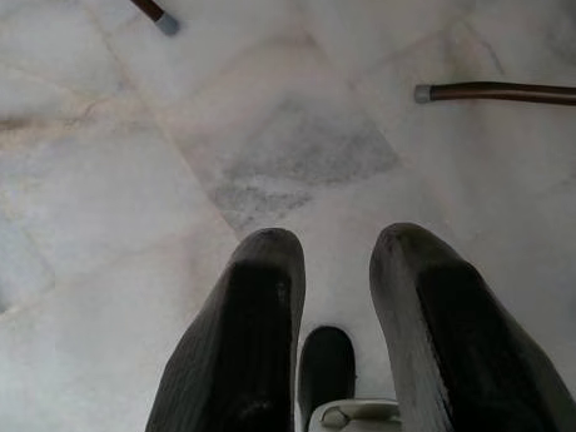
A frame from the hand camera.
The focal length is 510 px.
sensor-to-spot at pixel <329, 321> distance (m):
0.69
lens-to-spot at pixel <298, 58> distance (m):
0.76
true distance the spot at pixel <162, 143> to the spot at pixel <329, 349> (m):
0.37
depth of the spot at pixel <314, 51> (m):
0.77
point-to-point distance the spot at pixel <35, 73>–the spot at pixel <44, 296> (m):
0.33
